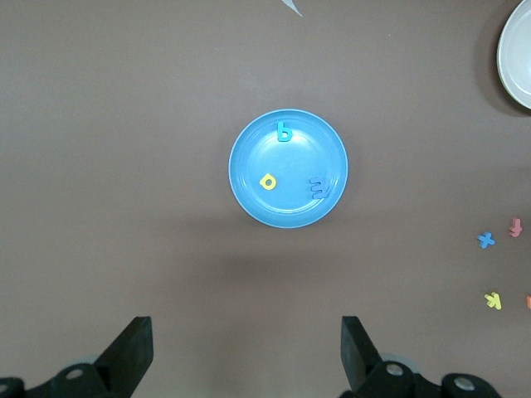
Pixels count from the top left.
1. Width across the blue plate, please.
approx. 0.194 metres
